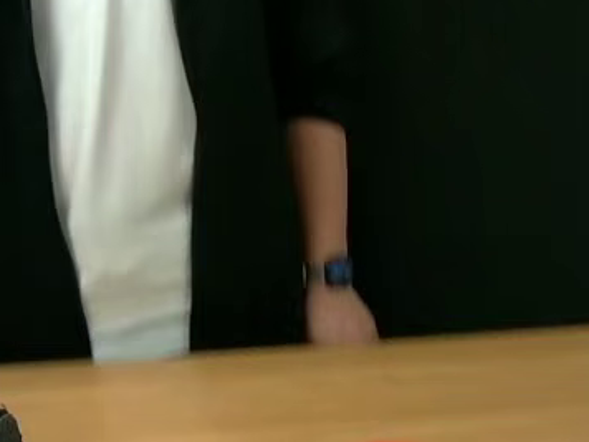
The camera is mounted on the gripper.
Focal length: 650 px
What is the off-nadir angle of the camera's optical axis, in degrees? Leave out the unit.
74

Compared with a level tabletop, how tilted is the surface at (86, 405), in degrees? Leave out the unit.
0

